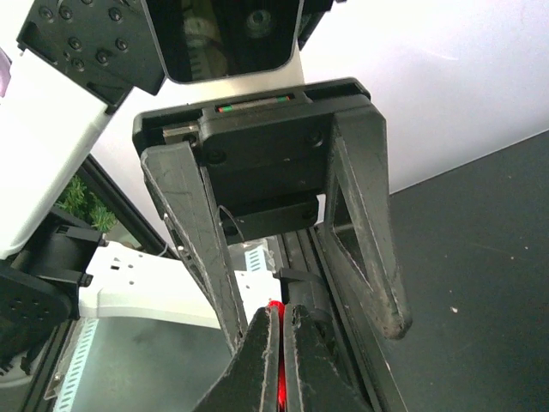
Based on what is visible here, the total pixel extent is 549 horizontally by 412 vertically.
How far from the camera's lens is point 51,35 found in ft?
0.548

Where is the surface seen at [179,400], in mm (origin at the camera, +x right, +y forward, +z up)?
(-133, 486, -282)

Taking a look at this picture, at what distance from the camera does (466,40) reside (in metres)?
0.536

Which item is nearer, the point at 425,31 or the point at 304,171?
the point at 304,171

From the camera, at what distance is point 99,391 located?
0.554 meters

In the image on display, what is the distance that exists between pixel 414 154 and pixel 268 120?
0.592 m

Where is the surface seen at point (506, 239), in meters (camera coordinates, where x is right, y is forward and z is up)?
(0.339, 0.478, -0.046)

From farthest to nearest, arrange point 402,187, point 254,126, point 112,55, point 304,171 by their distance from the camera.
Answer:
point 402,187 > point 112,55 > point 304,171 > point 254,126

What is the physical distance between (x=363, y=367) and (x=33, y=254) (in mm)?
392

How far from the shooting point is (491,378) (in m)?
0.364

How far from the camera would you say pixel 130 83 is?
7.17 inches

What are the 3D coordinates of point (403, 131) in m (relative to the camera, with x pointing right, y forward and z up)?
(0.245, 0.618, 0.139)

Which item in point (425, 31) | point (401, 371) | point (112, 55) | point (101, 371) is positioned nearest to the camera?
point (112, 55)

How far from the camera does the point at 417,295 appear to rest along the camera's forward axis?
18.47 inches

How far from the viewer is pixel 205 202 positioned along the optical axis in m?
0.111

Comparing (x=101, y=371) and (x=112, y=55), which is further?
(x=101, y=371)

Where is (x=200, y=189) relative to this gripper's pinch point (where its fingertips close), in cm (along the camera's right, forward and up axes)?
(-2.6, 1.7, 3.9)

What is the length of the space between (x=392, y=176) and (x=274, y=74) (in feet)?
1.896

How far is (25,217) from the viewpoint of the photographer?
9.49 inches

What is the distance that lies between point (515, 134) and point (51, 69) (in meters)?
0.753

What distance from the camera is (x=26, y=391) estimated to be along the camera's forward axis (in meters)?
0.625

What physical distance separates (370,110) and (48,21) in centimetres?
16.1

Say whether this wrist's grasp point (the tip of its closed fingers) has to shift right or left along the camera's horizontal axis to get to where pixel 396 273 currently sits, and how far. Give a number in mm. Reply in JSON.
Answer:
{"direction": "right", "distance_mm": 36}

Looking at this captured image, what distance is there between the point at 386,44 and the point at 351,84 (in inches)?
18.19

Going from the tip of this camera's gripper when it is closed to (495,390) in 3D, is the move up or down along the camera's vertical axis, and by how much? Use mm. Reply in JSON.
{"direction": "down", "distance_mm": 164}

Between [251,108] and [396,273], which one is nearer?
[396,273]

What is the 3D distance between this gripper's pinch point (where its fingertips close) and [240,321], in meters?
0.012
